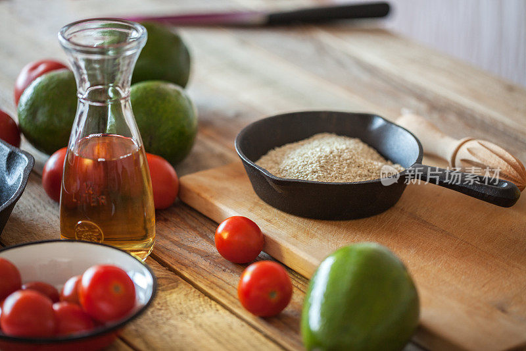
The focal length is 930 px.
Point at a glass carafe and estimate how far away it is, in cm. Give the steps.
Location: (106, 141)
Edges: (100, 20), (112, 243)
Size in the image = √((112 - 100)² + (243 - 20)²) = 223 px
Physical size ≈ 14.3 cm
Distance from the camera = focal length × physical size / size in the image = 930 × 14.3 / 223 = 59.6 cm
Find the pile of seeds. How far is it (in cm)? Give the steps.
Location: (325, 159)
Edges: (260, 159), (403, 167)
Size in the image = √((403 - 260)² + (167 - 159)²) = 143 px
Physical size ≈ 10.7 cm
Distance from the camera = focal length × physical size / size in the image = 930 × 10.7 / 143 = 69.6 cm
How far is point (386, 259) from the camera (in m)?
0.531
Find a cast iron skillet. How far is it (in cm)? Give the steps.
Location: (350, 192)
Edges: (237, 153), (517, 188)
Size in the image = √((517 - 237)² + (188 - 153)²) = 282 px
Physical size ≈ 20.3 cm
Distance from the camera = focal length × physical size / size in the image = 930 × 20.3 / 282 = 66.9 cm
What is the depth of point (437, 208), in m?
0.697
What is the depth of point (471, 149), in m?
0.733
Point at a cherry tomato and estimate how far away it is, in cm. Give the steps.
Location: (106, 293)
Edges: (85, 271), (127, 313)
Size in the image = √((127 - 85)² + (313 - 271)²) = 59 px
Physical size ≈ 3.4 cm
Distance from the camera = focal length × physical size / size in the image = 930 × 3.4 / 59 = 53.6 cm
